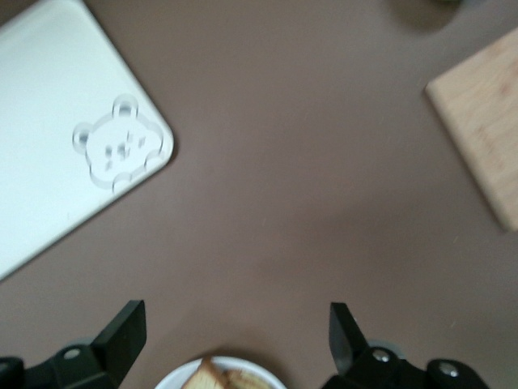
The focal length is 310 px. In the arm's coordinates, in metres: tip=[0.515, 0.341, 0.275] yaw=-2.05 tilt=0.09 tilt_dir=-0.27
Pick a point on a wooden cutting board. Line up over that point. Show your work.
Wooden cutting board: pixel (473, 96)
Where the gripper would land: (255, 232)
Offset right in the picture ≈ 0.304 m
Offset up in the picture ≈ 0.184 m
Picture right, in the arm's axes = (cos(yaw), sin(yaw)) = (cos(-2.05), sin(-2.05)) = (-0.461, -0.887)
Picture up, in the arm's axes = (-sin(yaw), cos(yaw)) = (0.887, -0.461)
Move = offset right · picture right + offset up · picture up = 0.304 · (-0.461, -0.887) + 0.184 · (0.887, -0.461) = (0.023, -0.354) m
Goal = tip + move = (0.515, 0.341) + (0.023, -0.354) = (0.538, -0.013) m
Length of the move = √(0.023² + (-0.354)²) = 0.355 m
Lined up to begin with (within 0.02 m)? 0.355 ≥ 0.02, so no
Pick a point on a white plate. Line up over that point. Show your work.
White plate: pixel (179, 376)
Where the gripper would land: (255, 232)
Offset right in the picture ≈ -0.108 m
Offset up in the picture ≈ -0.195 m
Picture right, in the arm's axes = (cos(yaw), sin(yaw)) = (cos(-2.05), sin(-2.05)) = (-0.461, -0.887)
Picture up, in the arm's axes = (-sin(yaw), cos(yaw)) = (0.887, -0.461)
Move = offset right · picture right + offset up · picture up = -0.108 · (-0.461, -0.887) + (-0.195) · (0.887, -0.461) = (-0.123, 0.186) m
Goal = tip + move = (0.515, 0.341) + (-0.123, 0.186) = (0.392, 0.527) m
Length of the move = √((-0.123)² + 0.186²) = 0.223 m
Lined up to begin with (within 0.02 m)? 0.223 ≥ 0.02, so no
